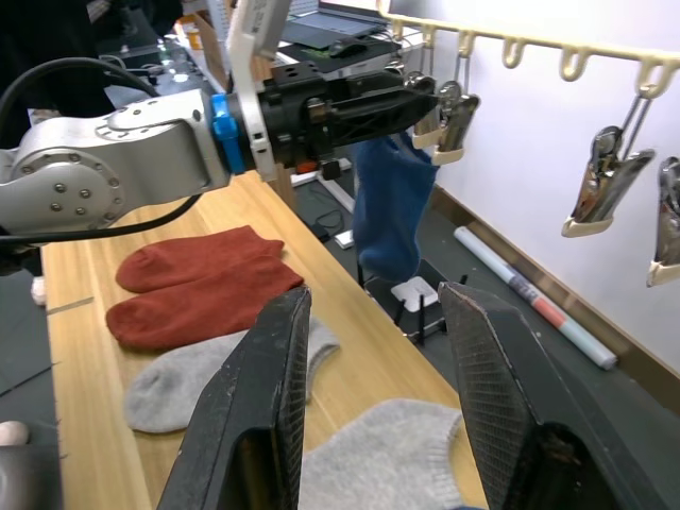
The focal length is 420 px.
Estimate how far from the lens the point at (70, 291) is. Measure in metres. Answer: 0.450 m.
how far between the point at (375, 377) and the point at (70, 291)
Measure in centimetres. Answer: 34.6 cm.
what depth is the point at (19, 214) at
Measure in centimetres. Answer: 21.9 cm.
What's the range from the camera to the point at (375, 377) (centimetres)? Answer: 36.9 cm.
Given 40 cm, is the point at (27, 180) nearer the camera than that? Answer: Yes.
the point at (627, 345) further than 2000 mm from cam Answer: No.
